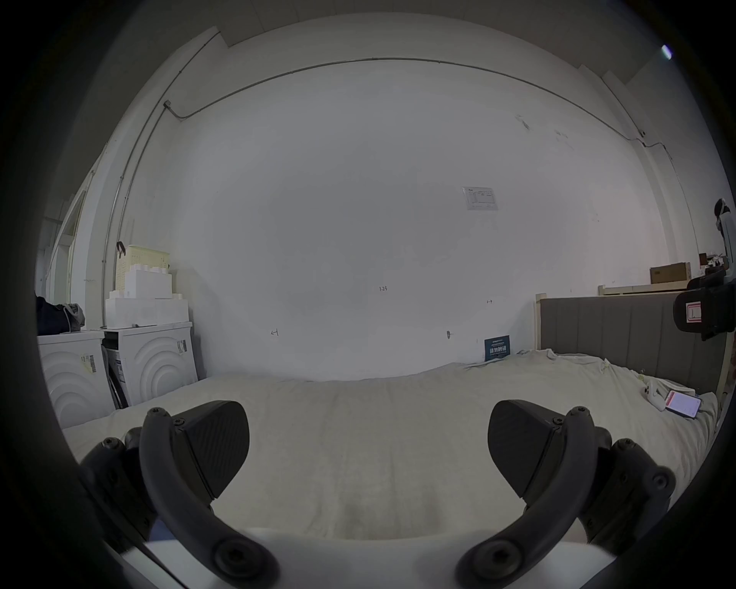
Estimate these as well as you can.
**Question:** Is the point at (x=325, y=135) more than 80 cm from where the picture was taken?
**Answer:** yes

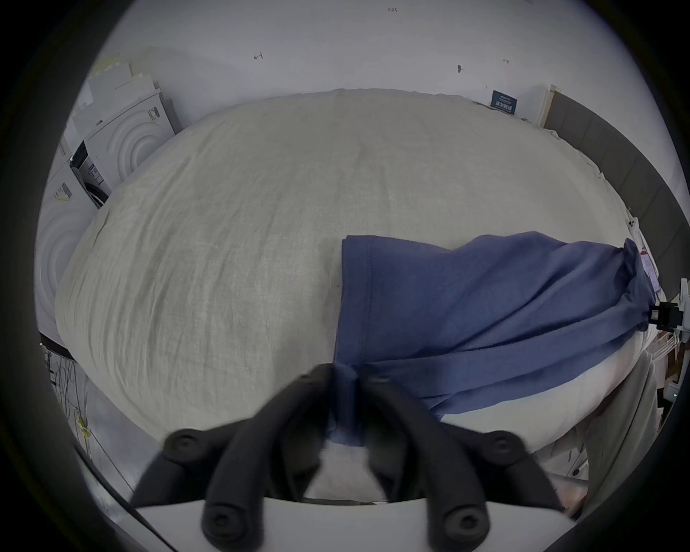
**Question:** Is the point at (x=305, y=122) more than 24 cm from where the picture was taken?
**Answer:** yes

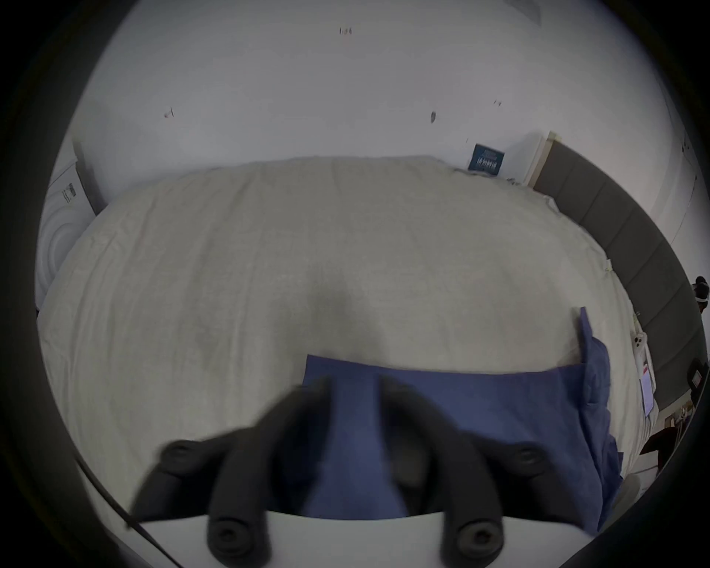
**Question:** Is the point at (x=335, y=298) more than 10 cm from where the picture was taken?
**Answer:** yes

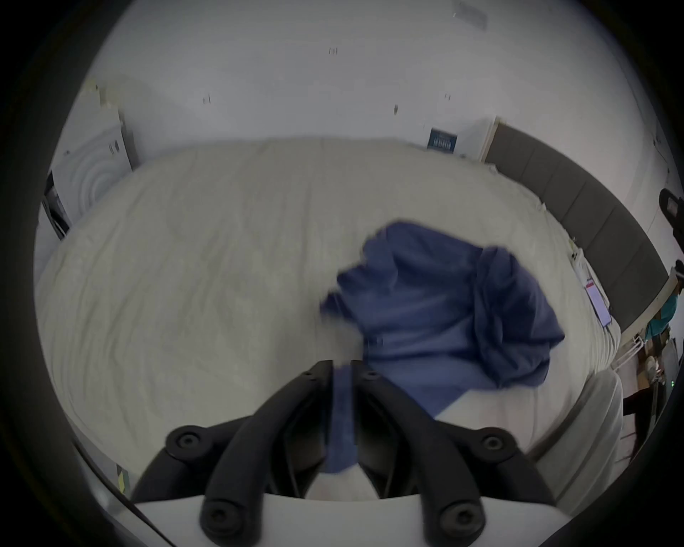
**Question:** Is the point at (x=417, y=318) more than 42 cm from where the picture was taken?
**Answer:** no

